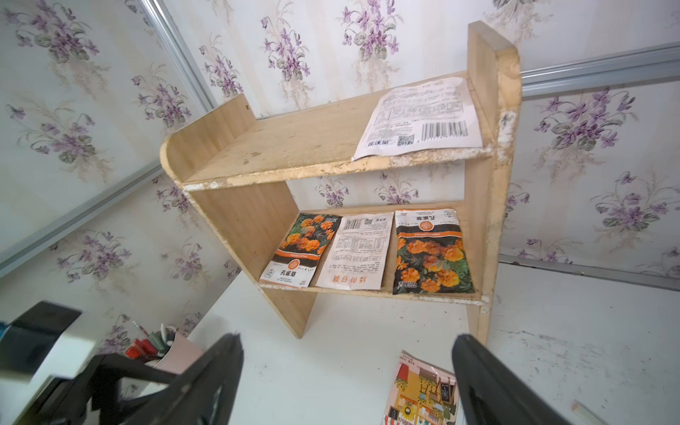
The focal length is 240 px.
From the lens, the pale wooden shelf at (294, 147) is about 30 cm away.
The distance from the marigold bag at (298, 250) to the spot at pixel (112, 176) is 49 cm.
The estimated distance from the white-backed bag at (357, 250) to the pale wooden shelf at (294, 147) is 21 cm.
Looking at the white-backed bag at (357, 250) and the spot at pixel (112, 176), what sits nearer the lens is the white-backed bag at (357, 250).
